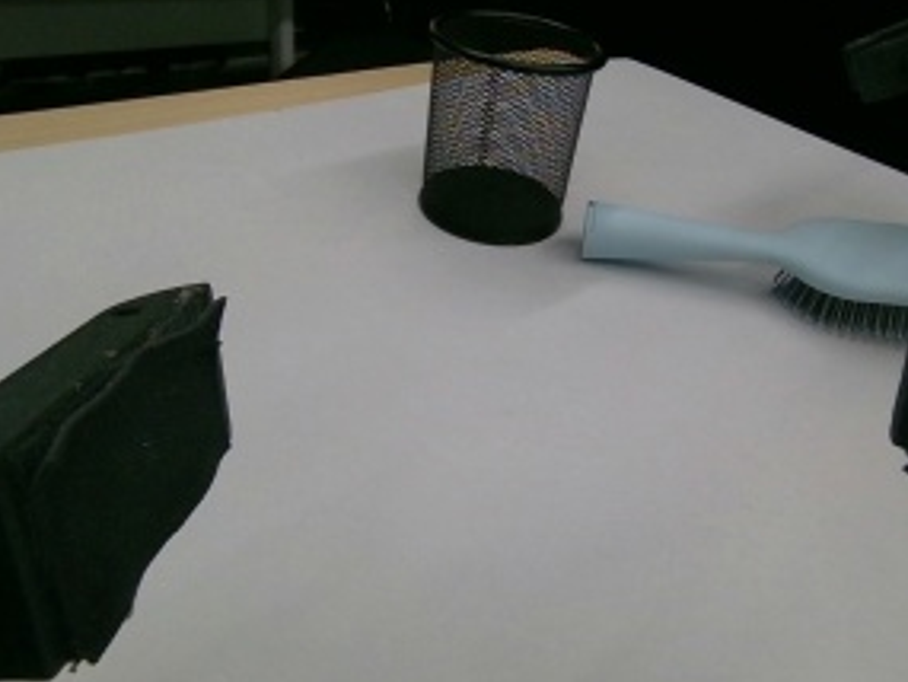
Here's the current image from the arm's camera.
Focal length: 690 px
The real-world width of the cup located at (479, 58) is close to 7.6 centimetres.
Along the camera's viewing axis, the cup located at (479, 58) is 31.3 centimetres out.
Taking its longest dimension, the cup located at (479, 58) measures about 12.5 centimetres.
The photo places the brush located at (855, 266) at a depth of 33.6 centimetres.
